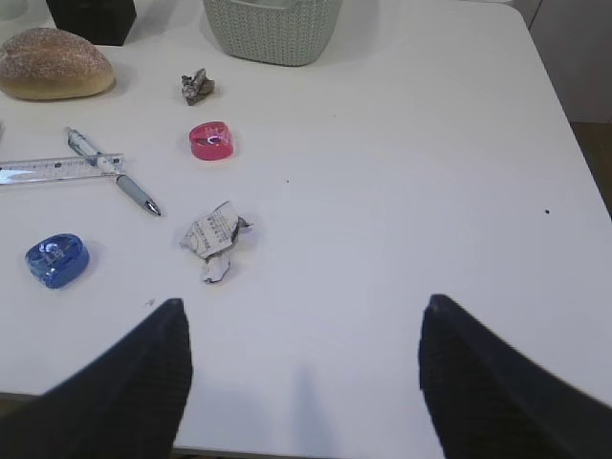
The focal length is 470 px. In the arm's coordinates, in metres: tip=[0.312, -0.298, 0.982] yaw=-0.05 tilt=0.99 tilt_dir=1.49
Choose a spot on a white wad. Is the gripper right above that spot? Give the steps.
White wad: at (215, 238)
Spot straight below the gripper: (284, 430)
Offset right in the picture ≈ -0.057 m
Offset up in the picture ≈ 0.140 m
Picture right, in the arm's axes = (cos(yaw), sin(yaw)) = (cos(-0.05), sin(-0.05)) = (0.999, -0.050)
Picture up, in the arm's axes = (-sin(yaw), cos(yaw)) = (0.050, 0.999)
Move = offset right * picture right + offset up * picture up = -0.057 * (0.999, -0.050) + 0.140 * (0.050, 0.999) = (-0.050, 0.143) m
New position = tip + move = (0.312, -0.298) + (-0.050, 0.143) = (0.262, -0.155) m
Length of the move = sqrt((-0.050)^2 + 0.143^2) = 0.151 m
Lined up (within 0.02 m)? 0.151 >= 0.02, so no
